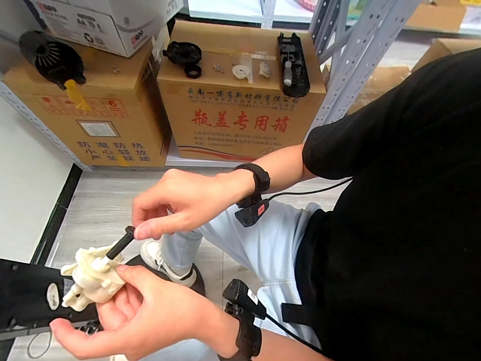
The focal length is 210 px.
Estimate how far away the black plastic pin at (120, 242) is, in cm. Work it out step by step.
Opposite edges: (134, 227), (109, 259)
Physical size ≈ 4.4 cm
Size in pixels = √((134 − 109)² + (259 − 227)²) = 41 px
Depth = focal length × physical size / size in pixels = 210 × 4.4 / 41 = 22.5 cm
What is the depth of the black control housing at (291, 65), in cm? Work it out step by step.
Opposite edges: (292, 33), (298, 98)
Physical size ≈ 23.0 cm
Size in pixels = √((298 − 292)² + (98 − 33)²) = 65 px
Depth = focal length × physical size / size in pixels = 210 × 23.0 / 65 = 74.3 cm
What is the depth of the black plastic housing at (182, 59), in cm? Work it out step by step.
Opposite edges: (162, 54), (202, 54)
Physical size ≈ 13.7 cm
Size in pixels = 202 − 162 = 40 px
Depth = focal length × physical size / size in pixels = 210 × 13.7 / 40 = 71.9 cm
